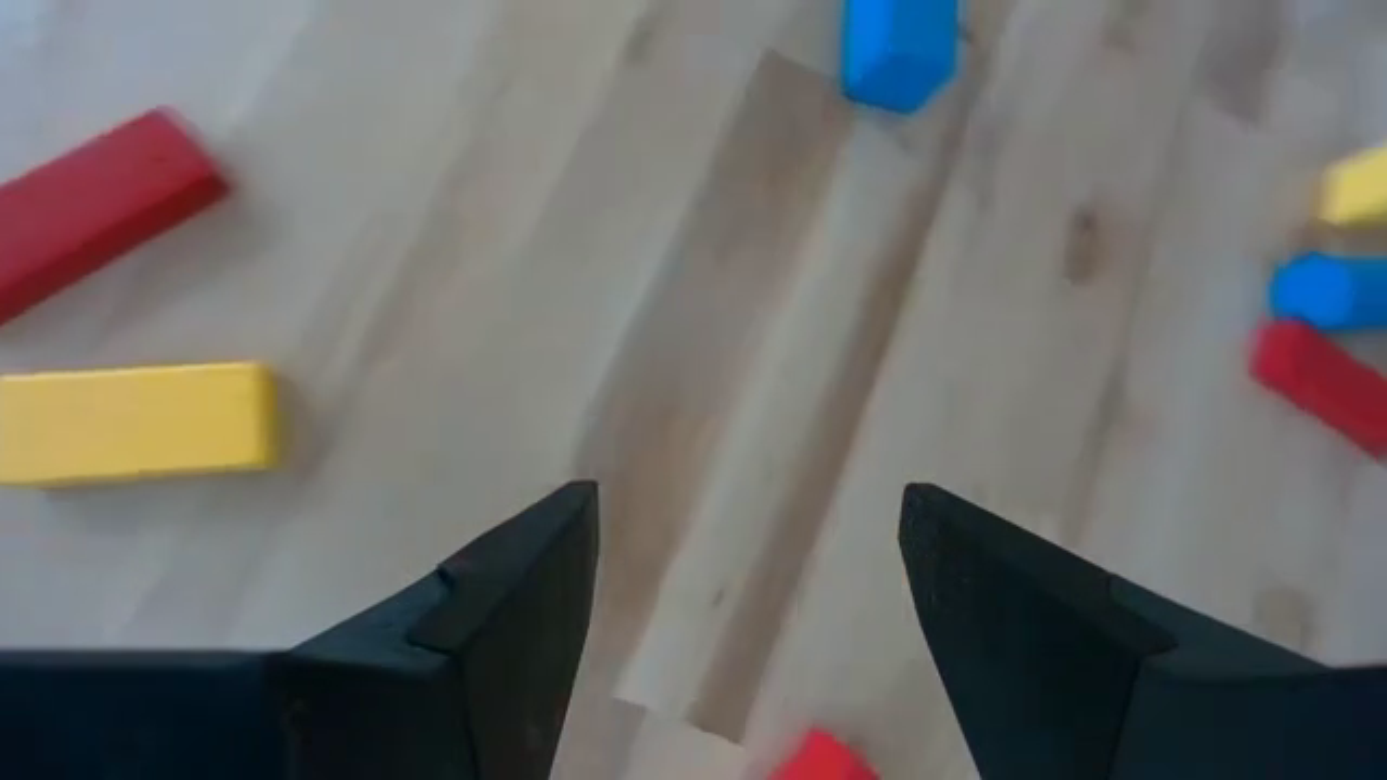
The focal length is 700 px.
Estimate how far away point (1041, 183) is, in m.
0.28
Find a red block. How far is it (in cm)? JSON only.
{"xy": [137, 180], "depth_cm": 19.1}
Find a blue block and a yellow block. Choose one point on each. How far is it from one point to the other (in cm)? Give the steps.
Blue block: pixel (893, 35), depth: about 23.9 cm
Yellow block: pixel (122, 423), depth: about 18.3 cm
Difference across the image: about 25.5 cm
Depth difference = 23.9 - 18.3 = 5.6 cm
Straight-line distance = sqrt(difference across the image^2 + depth difference^2) = sqrt(25.5^2 + 5.6^2) = 26.1 cm
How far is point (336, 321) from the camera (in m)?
0.21
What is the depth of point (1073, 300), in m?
0.28
